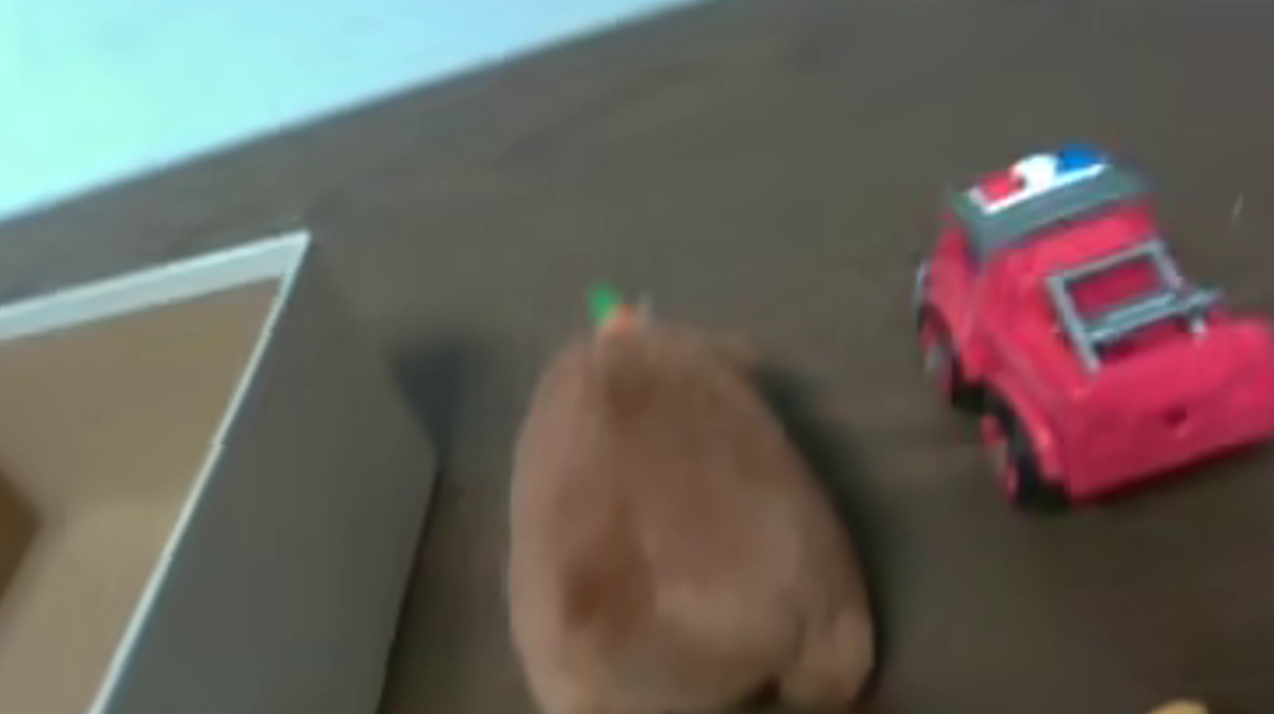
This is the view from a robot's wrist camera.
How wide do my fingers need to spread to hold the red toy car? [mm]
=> Something like 58 mm.
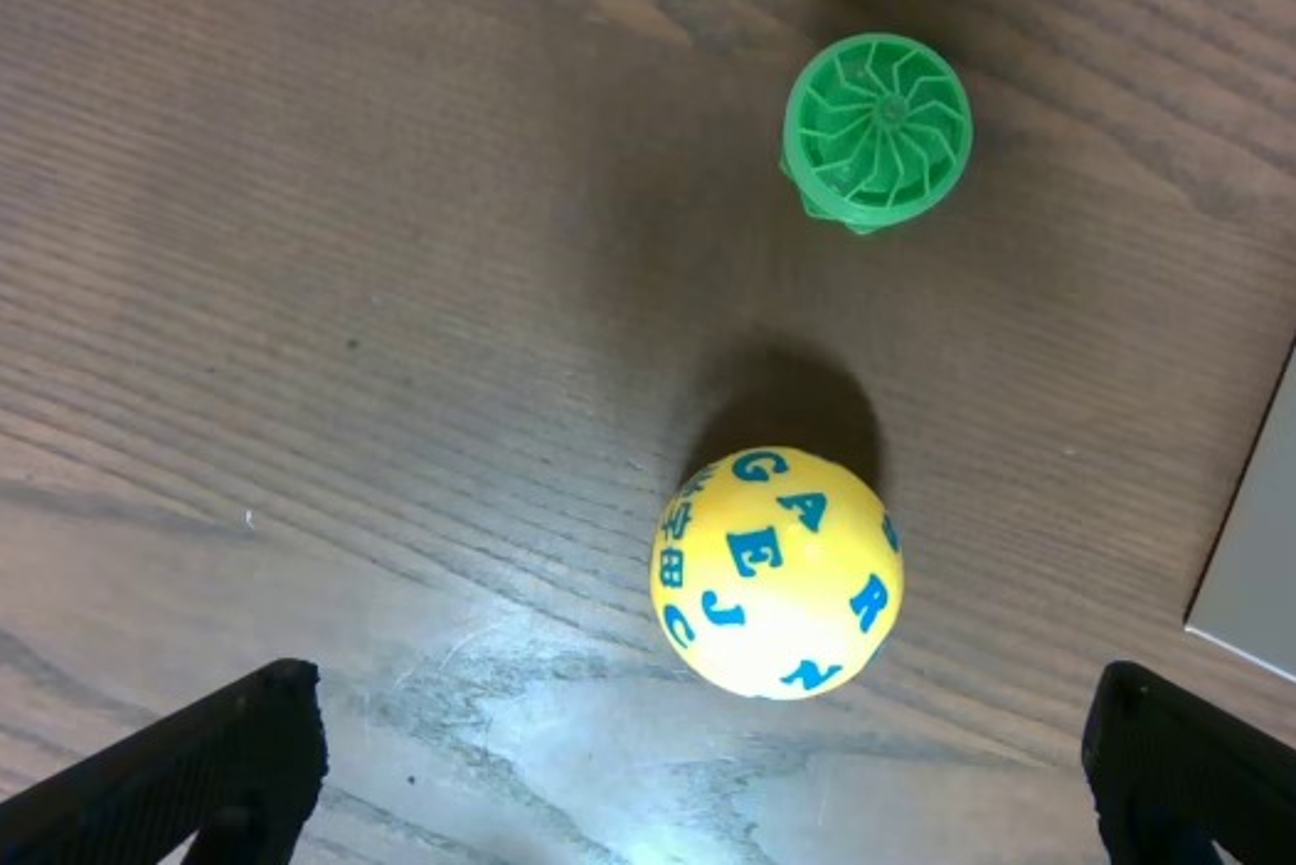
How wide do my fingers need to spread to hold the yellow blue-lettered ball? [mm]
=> Something like 61 mm.
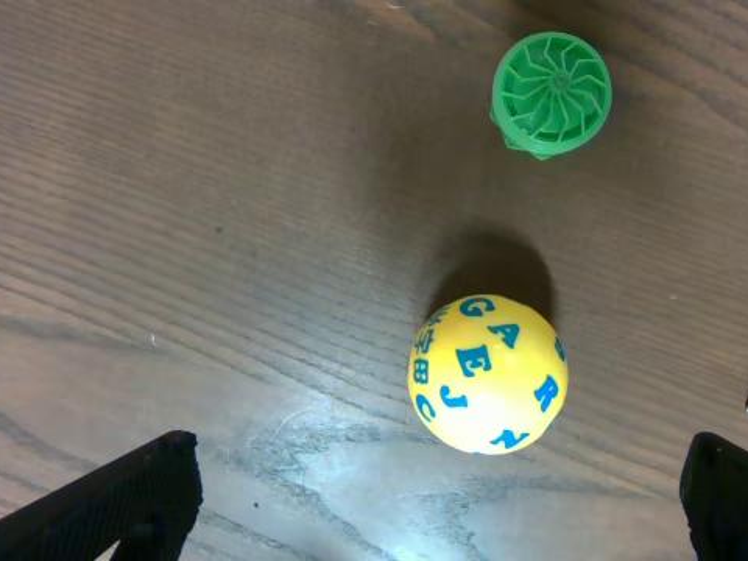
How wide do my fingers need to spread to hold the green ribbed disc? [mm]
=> Something like 52 mm.
